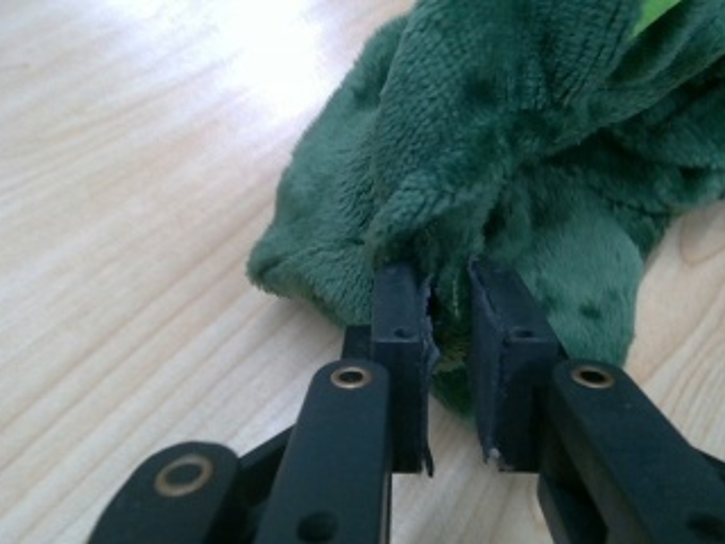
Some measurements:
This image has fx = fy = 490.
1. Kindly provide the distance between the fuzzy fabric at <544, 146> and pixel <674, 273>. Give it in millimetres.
85 mm
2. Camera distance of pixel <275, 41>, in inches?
9.2 in
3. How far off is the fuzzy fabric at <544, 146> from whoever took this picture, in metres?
0.105 m
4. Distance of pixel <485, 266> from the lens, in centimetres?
9.7 cm
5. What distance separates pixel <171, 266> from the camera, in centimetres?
17.3 cm
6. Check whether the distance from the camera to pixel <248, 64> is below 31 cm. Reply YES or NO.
YES
